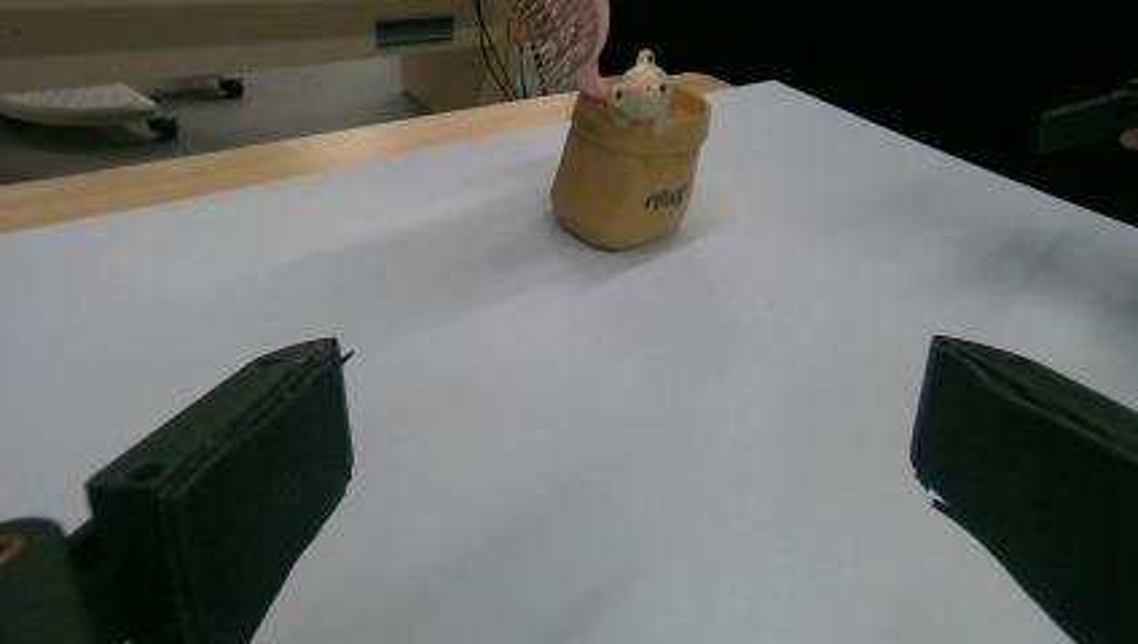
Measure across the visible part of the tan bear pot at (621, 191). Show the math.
Physical size: about 7.6 cm
Edges: (564, 146), (693, 182)
Size in the image = sqrt((693 - 564)^2 + (182 - 146)^2) = 134 px
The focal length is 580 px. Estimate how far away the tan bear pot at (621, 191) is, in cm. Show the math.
Distance = focal length * physical size / size in the image = 580 * 7.6 / 134 = 32.9 cm
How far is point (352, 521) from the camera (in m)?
0.193
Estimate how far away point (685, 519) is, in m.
0.211
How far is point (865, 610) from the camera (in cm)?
19.3
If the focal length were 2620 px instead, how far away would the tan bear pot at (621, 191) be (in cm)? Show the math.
Distance = focal length * physical size / size in the image = 2620 * 7.6 / 134 = 148.6 cm
